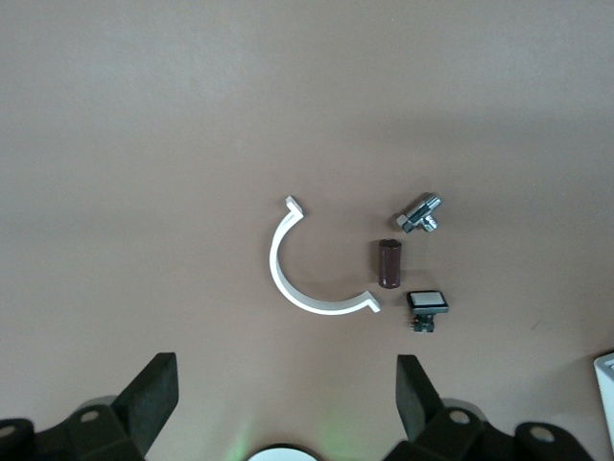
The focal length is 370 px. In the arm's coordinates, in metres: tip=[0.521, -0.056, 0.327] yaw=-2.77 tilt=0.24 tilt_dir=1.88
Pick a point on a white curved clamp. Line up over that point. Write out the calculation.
White curved clamp: pixel (324, 307)
Where the gripper would land: (305, 197)
Error right in the picture ~ 0.025 m
Error up in the picture ~ -0.157 m
Picture right, in the arm's axes = (cos(yaw), sin(yaw)) = (cos(-2.77), sin(-2.77)) = (-0.932, -0.363)
Picture up, in the arm's axes = (-sin(yaw), cos(yaw)) = (0.363, -0.932)
Move = error right * picture right + error up * picture up = 0.025 * (-0.932, -0.363) + (-0.157) * (0.363, -0.932) = (-0.080, 0.137) m
Goal = tip + move = (0.521, -0.056) + (-0.080, 0.137) = (0.441, 0.081) m
Length of the move = sqrt((-0.080)**2 + 0.137**2) = 0.159 m
Lined up to begin with (within 0.02 m)? 0.159 >= 0.02, so no
